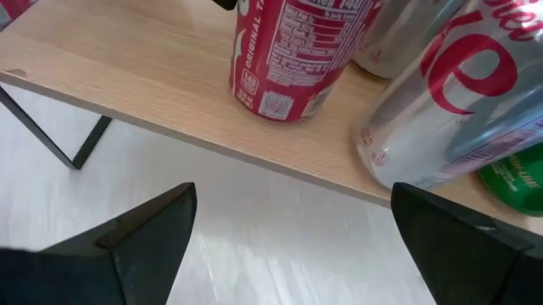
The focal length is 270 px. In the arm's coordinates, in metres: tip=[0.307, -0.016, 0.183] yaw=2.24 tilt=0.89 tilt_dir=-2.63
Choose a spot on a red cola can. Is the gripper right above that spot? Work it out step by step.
Red cola can: pixel (299, 35)
Spot straight below the gripper: (244, 263)
Offset right in the picture ≈ -0.004 m
Offset up in the picture ≈ 0.062 m
Picture right, in the arm's axes = (cos(yaw), sin(yaw)) = (cos(2.24), sin(2.24)) = (-0.620, 0.784)
Picture up, in the arm's axes = (-sin(yaw), cos(yaw)) = (-0.784, -0.620)
Move = offset right × picture right + offset up × picture up = -0.004 × (-0.620, 0.784) + 0.062 × (-0.784, -0.620) = (-0.046, -0.042) m
Goal = tip + move = (0.307, -0.016) + (-0.046, -0.042) = (0.261, -0.058) m
Distance to move = √((-0.046)² + (-0.042)²) = 0.062 m
Lined up (within 0.02 m)? 0.062 ≥ 0.02, so no
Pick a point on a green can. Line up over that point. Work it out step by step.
Green can: pixel (512, 177)
Spot straight below the gripper: (244, 263)
Offset right in the picture ≈ 0.148 m
Offset up in the picture ≈ 0.032 m
Picture right, in the arm's axes = (cos(yaw), sin(yaw)) = (cos(2.24), sin(2.24)) = (-0.620, 0.784)
Picture up, in the arm's axes = (-sin(yaw), cos(yaw)) = (-0.784, -0.620)
Move = offset right × picture right + offset up × picture up = 0.148 × (-0.620, 0.784) + 0.032 × (-0.784, -0.620) = (-0.117, 0.096) m
Goal = tip + move = (0.307, -0.016) + (-0.117, 0.096) = (0.190, 0.080) m
Distance to move = √((-0.117)² + 0.096²) = 0.151 m
Lined up before the move (within 0.02 m)? 0.151 ≥ 0.02, so no
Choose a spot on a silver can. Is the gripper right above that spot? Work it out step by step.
Silver can: pixel (455, 118)
Spot straight below the gripper: (244, 263)
Offset right in the picture ≈ 0.065 m
Offset up in the picture ≈ 0.032 m
Picture right, in the arm's axes = (cos(yaw), sin(yaw)) = (cos(2.24), sin(2.24)) = (-0.620, 0.784)
Picture up, in the arm's axes = (-sin(yaw), cos(yaw)) = (-0.784, -0.620)
Move = offset right × picture right + offset up × picture up = 0.065 × (-0.620, 0.784) + 0.032 × (-0.784, -0.620) = (-0.065, 0.031) m
Goal = tip + move = (0.307, -0.016) + (-0.065, 0.031) = (0.242, 0.015) m
Distance to move = √((-0.065)² + 0.031²) = 0.072 m
Lined up (within 0.02 m)? 0.072 ≥ 0.02, so no
